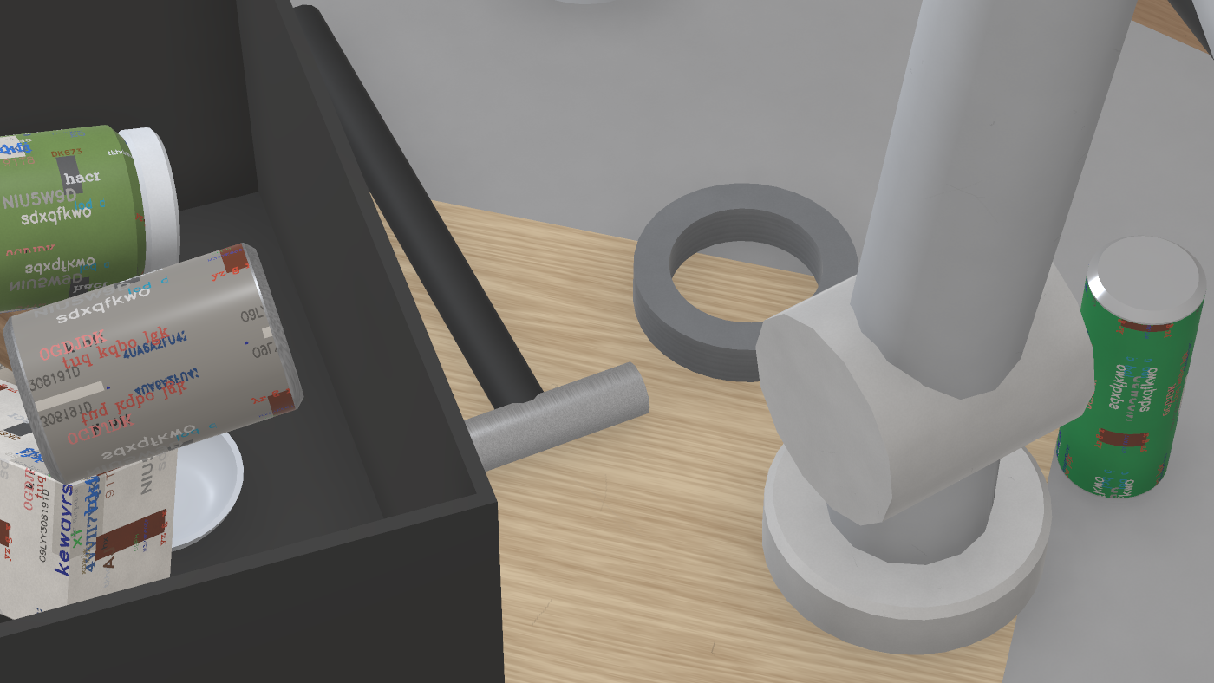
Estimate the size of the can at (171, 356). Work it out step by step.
Actual size: about 10.9 cm
Edge pixels: (24, 405), (280, 321)
Size in pixels = sqrt((280 - 24)^2 + (405 - 321)^2) = 269 px
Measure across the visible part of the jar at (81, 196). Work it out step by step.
Actual size: about 7.0 cm
Edge pixels: (74, 129), (92, 290)
Size in pixels = sqrt((92 - 74)^2 + (290 - 129)^2) = 162 px
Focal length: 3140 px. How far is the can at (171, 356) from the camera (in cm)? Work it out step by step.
Distance = focal length * actual size / size in pixels = 3140 * 10.9 / 269 = 127.2 cm
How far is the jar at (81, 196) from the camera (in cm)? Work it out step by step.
Distance = focal length * actual size / size in pixels = 3140 * 7.0 / 162 = 135.7 cm
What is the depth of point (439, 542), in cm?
121.0
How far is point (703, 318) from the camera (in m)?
1.526
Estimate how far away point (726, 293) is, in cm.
156.9
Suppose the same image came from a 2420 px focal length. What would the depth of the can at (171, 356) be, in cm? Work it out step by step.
Distance = focal length * actual size / size in pixels = 2420 * 10.9 / 269 = 98.1 cm
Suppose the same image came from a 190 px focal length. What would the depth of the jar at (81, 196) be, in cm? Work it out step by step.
Distance = focal length * actual size / size in pixels = 190 * 7.0 / 162 = 8.2 cm
